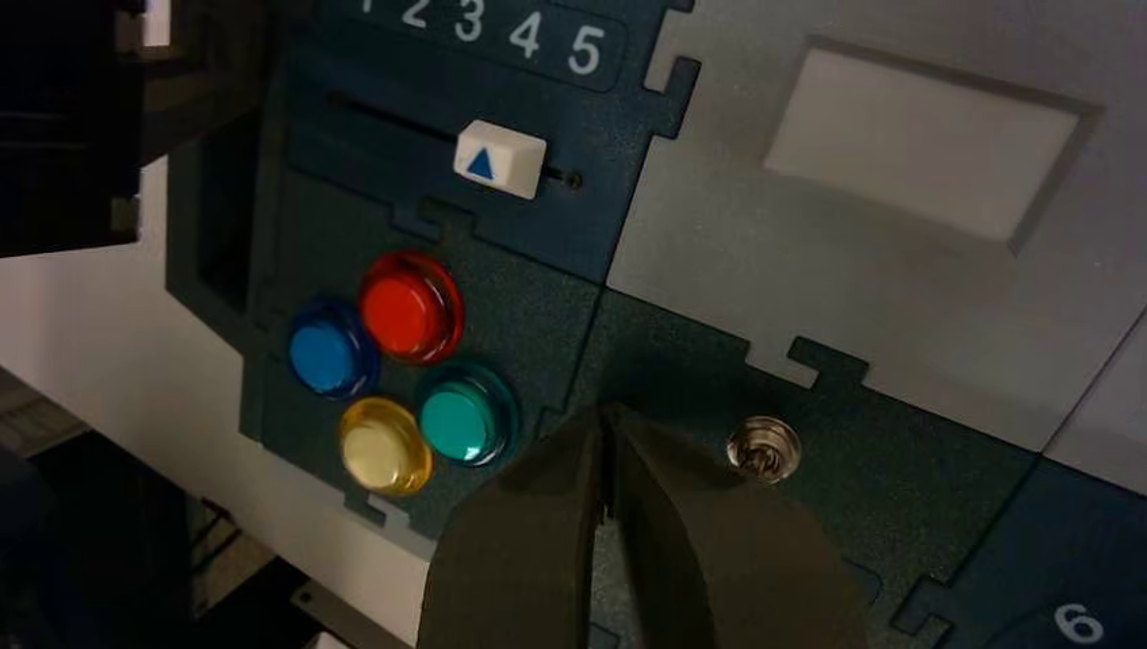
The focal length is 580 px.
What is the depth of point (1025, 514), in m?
0.122
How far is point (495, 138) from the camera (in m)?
0.129
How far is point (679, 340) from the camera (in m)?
0.139
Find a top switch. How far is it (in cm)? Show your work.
Pixel: (764, 450)
Opposite edges: (732, 432), (798, 462)
Size in the image = sqrt((798 - 732)**2 + (462 - 432)**2) = 72 px
Physical size ~ 1.7 cm
Distance = focal length * physical size / size in the image = 580 * 1.7 / 72 = 13.7 cm
